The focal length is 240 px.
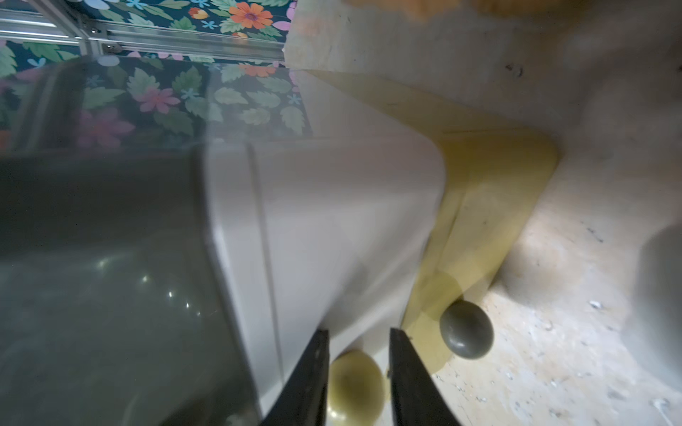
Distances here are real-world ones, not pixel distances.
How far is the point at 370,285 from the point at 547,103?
0.118 m

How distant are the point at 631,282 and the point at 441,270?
7.4cm

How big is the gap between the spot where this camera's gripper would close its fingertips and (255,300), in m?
0.044

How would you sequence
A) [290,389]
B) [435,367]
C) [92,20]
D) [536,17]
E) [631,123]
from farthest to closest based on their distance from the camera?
1. [92,20]
2. [435,367]
3. [536,17]
4. [631,123]
5. [290,389]

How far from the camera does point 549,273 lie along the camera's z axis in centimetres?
12.6

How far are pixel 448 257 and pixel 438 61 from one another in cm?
13.4

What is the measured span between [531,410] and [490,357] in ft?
0.100

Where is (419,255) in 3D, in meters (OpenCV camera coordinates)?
(0.029, 0.019, 0.101)

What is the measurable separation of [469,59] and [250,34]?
609 mm

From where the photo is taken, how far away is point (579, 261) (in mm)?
114

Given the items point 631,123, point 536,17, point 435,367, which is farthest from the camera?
point 435,367

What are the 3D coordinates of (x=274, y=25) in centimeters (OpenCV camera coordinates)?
(-17.8, -38.9, 54.5)

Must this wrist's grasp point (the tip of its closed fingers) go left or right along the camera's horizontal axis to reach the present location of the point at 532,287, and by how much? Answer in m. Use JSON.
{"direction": "right", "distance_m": 0.101}

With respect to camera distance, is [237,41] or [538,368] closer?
[538,368]

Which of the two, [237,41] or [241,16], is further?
[237,41]

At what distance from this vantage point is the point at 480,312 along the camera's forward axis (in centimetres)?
14.1

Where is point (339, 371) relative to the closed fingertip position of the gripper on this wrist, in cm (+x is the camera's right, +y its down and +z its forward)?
(-0.6, 1.5, 0.7)

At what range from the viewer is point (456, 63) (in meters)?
0.158

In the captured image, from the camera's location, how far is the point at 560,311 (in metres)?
0.124

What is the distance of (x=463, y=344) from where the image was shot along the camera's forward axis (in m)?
0.135

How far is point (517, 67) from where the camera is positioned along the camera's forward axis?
0.126 m

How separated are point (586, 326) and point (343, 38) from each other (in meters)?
0.331

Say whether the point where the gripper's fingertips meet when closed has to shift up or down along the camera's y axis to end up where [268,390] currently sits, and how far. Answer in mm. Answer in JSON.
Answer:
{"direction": "down", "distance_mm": 20}

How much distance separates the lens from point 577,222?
4.42 inches

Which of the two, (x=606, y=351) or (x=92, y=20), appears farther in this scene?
(x=92, y=20)

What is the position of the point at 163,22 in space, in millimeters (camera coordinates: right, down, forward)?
(-402, -369, 509)

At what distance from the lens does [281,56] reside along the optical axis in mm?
623
